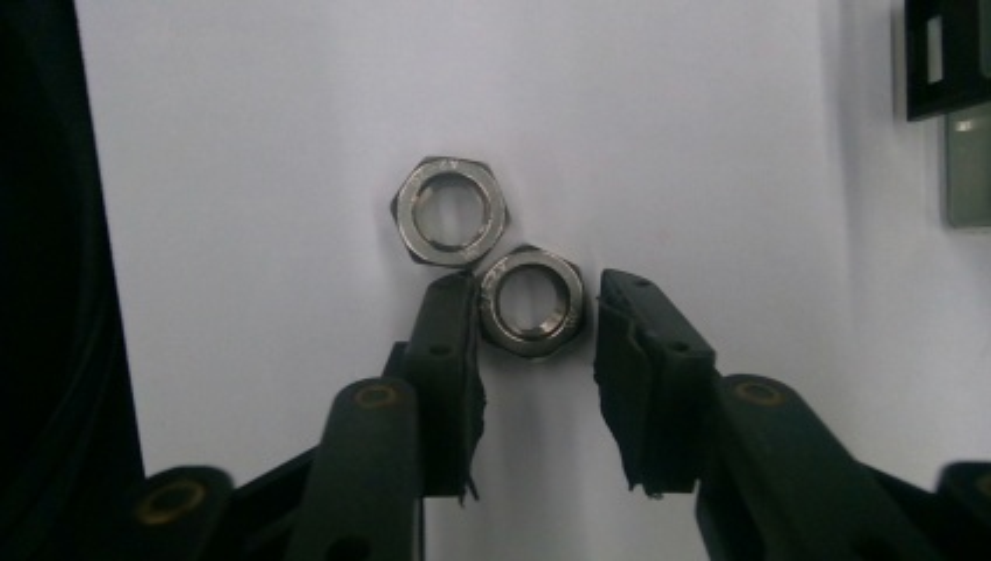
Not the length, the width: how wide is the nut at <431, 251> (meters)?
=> 0.021 m
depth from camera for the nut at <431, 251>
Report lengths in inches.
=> 3.8 in
